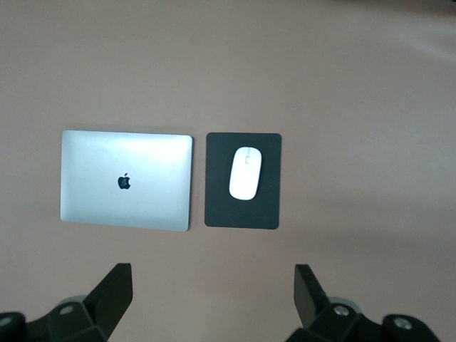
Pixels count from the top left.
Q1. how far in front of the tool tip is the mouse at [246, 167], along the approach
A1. 43.2cm

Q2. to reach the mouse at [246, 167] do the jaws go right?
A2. yes

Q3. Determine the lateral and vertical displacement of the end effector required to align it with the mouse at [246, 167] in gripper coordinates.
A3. right by 4.4cm; up by 3.8cm

